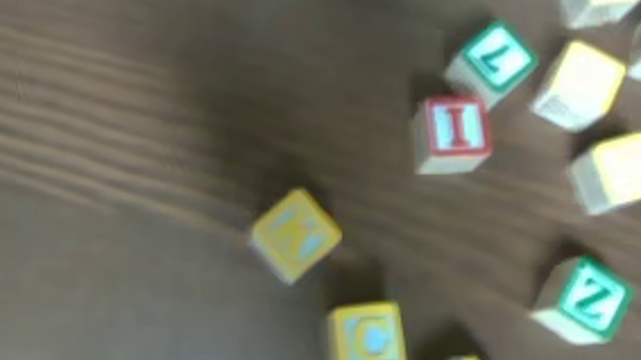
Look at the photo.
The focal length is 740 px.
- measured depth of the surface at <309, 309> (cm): 35.5
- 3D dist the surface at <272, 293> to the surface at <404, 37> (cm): 15.3
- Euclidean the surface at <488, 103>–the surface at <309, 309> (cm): 13.6
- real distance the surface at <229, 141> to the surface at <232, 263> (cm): 6.2
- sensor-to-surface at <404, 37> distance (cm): 39.8
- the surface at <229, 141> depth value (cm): 37.2
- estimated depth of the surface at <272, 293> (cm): 35.5
